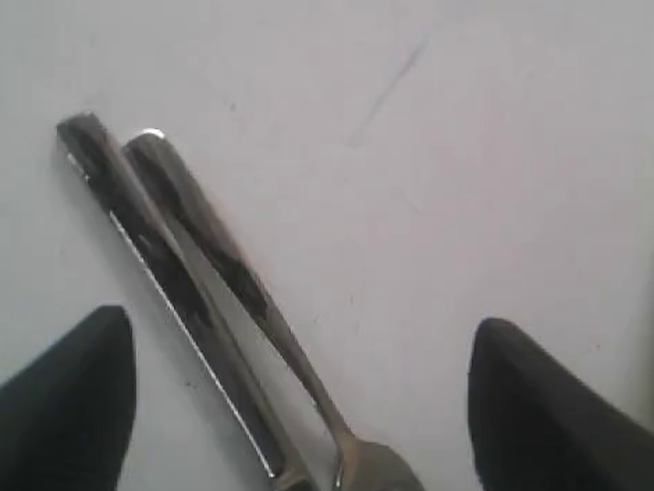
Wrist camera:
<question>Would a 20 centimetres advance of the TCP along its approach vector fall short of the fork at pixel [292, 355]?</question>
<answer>no</answer>
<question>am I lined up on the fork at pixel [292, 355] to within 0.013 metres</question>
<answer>no</answer>
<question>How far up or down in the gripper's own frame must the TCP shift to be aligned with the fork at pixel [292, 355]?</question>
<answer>down 3.0 centimetres</answer>
